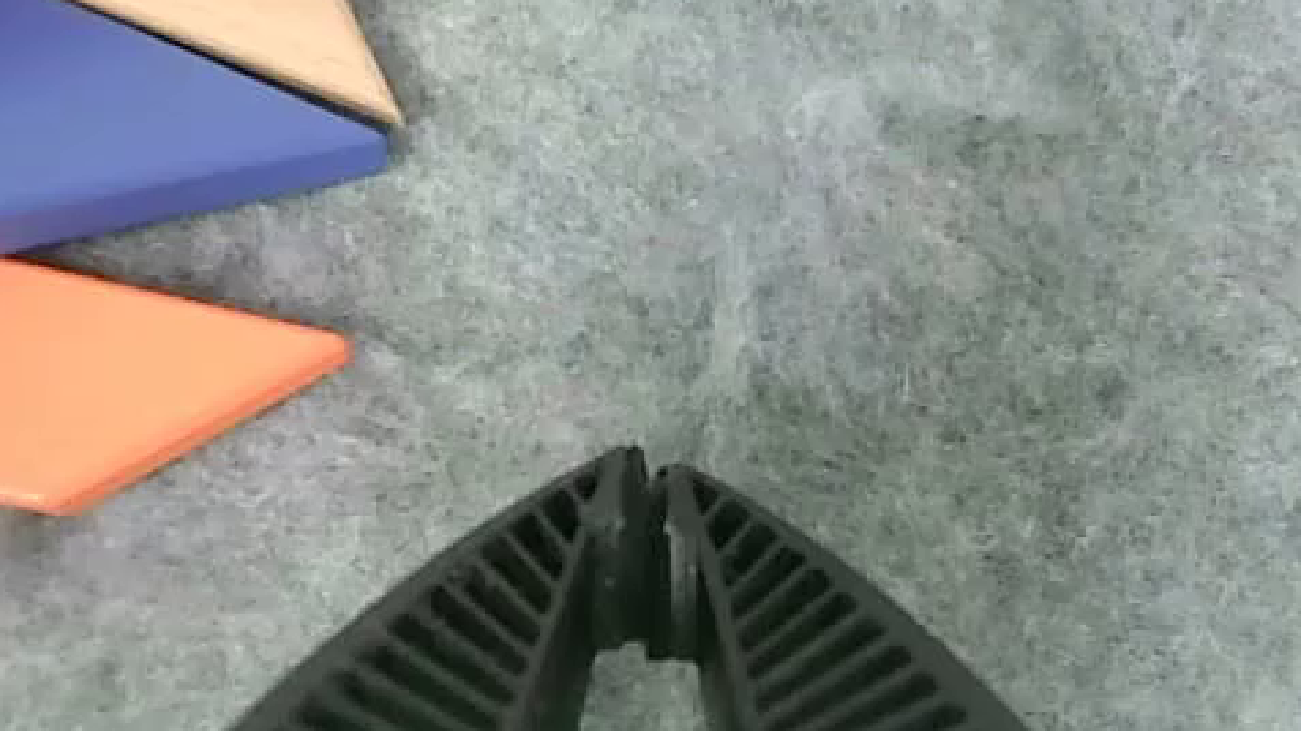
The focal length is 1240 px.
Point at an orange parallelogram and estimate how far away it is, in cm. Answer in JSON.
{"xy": [61, 377], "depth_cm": 13.0}
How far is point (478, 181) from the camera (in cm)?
15.4
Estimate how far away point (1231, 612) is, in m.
0.16
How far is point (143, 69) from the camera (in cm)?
14.2
